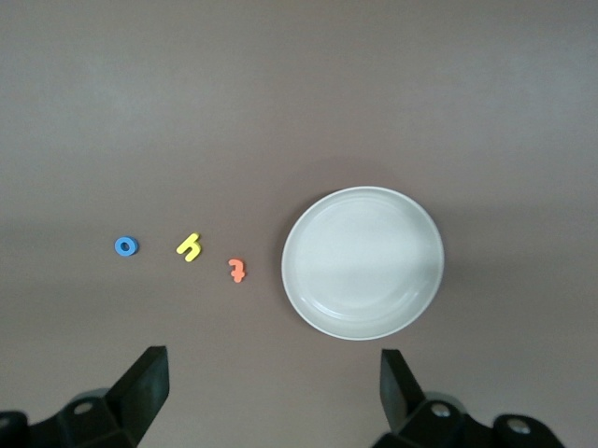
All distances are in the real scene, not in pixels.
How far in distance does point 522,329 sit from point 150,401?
51.1 cm

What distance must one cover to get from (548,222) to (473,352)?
0.20m

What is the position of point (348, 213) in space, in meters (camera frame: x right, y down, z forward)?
(0.058, -0.015, 0.446)

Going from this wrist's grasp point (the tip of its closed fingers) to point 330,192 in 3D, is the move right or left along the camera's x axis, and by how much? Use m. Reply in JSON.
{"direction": "right", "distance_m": 0.046}

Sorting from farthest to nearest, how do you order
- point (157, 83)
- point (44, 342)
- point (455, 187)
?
1. point (44, 342)
2. point (455, 187)
3. point (157, 83)

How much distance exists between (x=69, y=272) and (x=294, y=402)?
1.137ft

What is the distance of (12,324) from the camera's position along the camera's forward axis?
46.9cm

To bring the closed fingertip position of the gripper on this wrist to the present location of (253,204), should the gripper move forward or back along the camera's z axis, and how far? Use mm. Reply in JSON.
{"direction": "forward", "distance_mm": 281}

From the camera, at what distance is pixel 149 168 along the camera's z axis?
0.43 m

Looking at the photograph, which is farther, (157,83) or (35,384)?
(35,384)

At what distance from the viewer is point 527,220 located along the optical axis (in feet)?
1.50

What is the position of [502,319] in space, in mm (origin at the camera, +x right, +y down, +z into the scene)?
(272, 128, 485)

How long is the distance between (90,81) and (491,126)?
0.47 meters

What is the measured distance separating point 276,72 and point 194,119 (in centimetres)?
10.9

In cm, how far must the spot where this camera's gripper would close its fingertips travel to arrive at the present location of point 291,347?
34.0

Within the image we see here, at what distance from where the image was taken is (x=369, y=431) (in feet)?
1.70

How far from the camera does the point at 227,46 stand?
1.328 feet

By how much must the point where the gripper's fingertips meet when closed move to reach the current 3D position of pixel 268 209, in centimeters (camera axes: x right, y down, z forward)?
(-2.9, -7.9, 28.2)

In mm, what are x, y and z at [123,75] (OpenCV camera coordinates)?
(-202, -172, 409)

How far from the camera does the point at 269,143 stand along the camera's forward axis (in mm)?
429

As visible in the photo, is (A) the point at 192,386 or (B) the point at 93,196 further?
(A) the point at 192,386

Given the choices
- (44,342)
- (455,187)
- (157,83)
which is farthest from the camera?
(44,342)

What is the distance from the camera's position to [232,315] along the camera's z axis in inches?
18.70

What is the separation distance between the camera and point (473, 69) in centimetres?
41.7

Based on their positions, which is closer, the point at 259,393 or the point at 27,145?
the point at 27,145

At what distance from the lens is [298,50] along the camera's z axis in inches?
16.07

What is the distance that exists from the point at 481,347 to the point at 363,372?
0.17m
